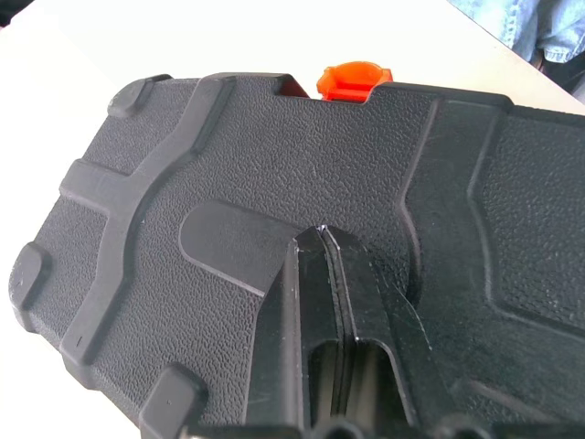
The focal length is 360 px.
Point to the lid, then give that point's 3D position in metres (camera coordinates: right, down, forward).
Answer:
(275,165), at (-0.006, -0.019, 0.120)

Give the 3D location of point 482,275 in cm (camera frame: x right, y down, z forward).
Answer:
(4.5, 1.3, 8.6)

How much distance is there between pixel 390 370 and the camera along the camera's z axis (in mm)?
56

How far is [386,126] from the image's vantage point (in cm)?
11.1

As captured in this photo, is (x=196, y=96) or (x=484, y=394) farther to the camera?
(x=196, y=96)

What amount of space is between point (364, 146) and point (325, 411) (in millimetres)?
76

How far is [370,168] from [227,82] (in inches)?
2.95

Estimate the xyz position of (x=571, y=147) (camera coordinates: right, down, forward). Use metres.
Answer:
(0.071, -0.019, 0.091)

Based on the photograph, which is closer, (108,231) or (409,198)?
(409,198)

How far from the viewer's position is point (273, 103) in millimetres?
132

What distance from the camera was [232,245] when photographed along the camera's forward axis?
11.3 centimetres

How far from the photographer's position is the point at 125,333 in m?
0.119

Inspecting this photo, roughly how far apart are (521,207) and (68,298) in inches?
6.28

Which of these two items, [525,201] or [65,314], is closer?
[525,201]

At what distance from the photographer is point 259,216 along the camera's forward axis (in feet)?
0.373

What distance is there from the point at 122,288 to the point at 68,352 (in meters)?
0.030

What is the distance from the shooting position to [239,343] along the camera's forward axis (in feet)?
0.332

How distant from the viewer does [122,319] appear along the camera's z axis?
0.400 feet
